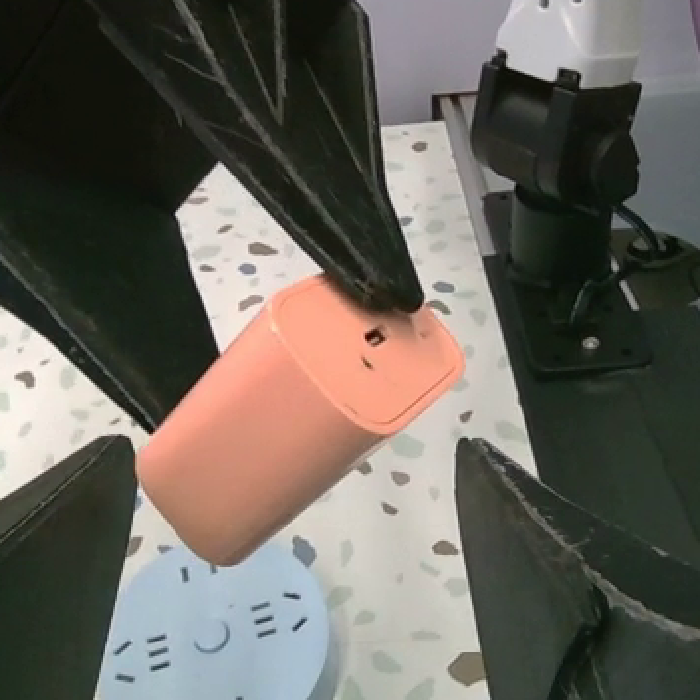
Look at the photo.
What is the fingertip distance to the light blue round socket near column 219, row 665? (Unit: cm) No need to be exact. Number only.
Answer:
20
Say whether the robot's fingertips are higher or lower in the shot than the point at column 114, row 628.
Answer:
higher
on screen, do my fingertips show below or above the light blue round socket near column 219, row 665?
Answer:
above
